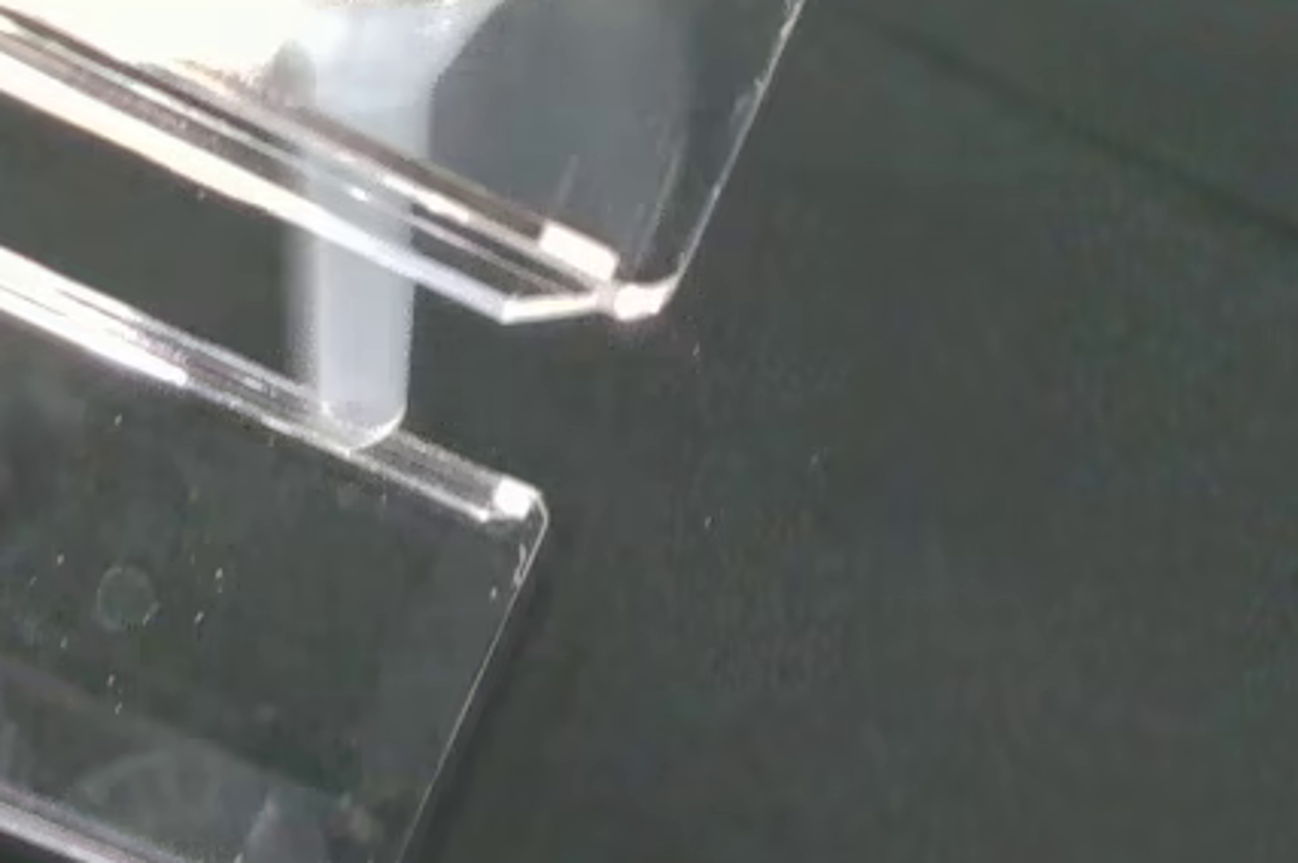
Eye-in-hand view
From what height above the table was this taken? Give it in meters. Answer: It's 0.314 m up.
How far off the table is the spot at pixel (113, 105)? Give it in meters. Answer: It's 0.182 m up.
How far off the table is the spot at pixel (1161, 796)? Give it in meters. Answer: It's 0.000 m up.
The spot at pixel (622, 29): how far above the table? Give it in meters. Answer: Its height is 0.188 m.
